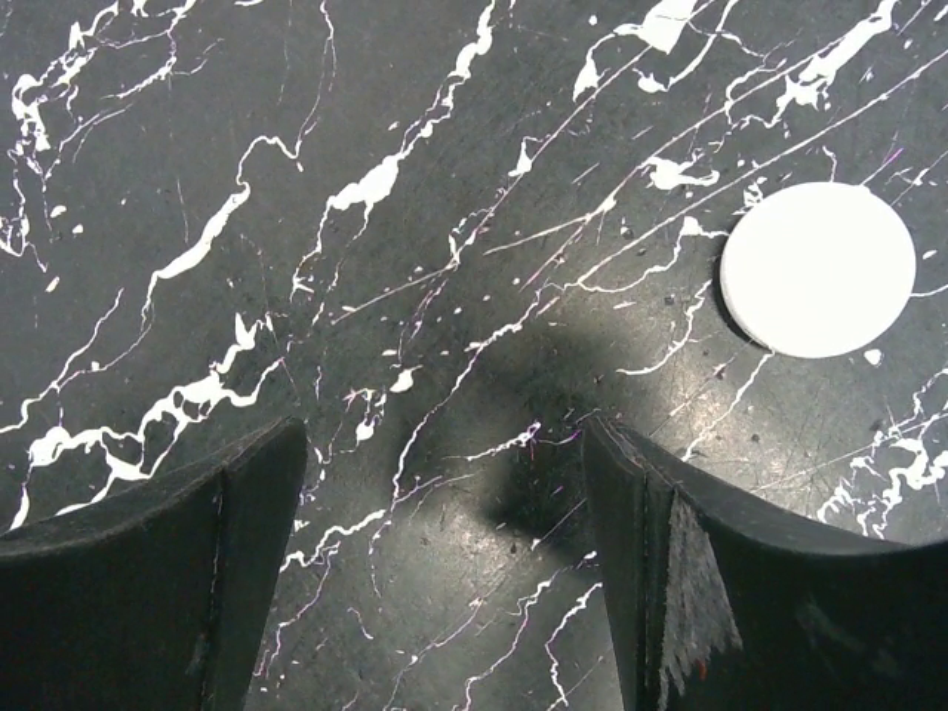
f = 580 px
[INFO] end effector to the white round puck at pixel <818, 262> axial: 3.7 cm
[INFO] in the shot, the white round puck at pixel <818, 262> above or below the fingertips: above
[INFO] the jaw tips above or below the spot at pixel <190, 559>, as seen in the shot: above
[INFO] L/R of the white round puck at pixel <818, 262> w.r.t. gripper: right
